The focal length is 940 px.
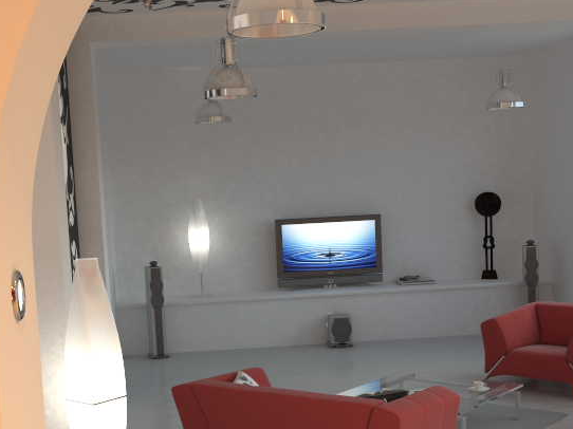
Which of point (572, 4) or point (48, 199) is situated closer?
point (48, 199)

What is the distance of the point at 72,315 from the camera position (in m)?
4.73

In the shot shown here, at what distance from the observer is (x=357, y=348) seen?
11375 mm

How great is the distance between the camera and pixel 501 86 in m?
9.90

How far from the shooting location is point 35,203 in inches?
194

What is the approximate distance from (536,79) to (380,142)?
6.97 ft

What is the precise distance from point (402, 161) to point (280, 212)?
5.64 feet

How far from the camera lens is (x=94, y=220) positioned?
25.3 feet

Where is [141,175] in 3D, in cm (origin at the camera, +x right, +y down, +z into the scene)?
(-187, -49, 1200)

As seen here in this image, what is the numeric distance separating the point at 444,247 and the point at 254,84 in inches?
129

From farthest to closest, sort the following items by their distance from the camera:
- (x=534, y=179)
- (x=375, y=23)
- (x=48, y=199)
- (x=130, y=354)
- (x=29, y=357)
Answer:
(x=534, y=179), (x=130, y=354), (x=375, y=23), (x=48, y=199), (x=29, y=357)

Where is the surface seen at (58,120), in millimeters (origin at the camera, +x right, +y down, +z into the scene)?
(-1273, -522, 5220)

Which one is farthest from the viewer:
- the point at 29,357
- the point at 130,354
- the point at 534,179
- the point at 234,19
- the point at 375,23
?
the point at 534,179

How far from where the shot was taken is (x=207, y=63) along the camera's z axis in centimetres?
1136

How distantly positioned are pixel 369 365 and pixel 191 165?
3.57m

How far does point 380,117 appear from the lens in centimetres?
1233

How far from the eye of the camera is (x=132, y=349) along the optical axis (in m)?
11.5

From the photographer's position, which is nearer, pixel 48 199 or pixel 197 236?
pixel 48 199

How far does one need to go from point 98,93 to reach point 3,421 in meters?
9.56

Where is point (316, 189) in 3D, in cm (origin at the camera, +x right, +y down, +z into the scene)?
(39, -32, 1227)

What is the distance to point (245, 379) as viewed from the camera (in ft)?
21.9

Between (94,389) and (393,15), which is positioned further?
(393,15)

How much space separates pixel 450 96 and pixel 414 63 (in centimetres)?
63
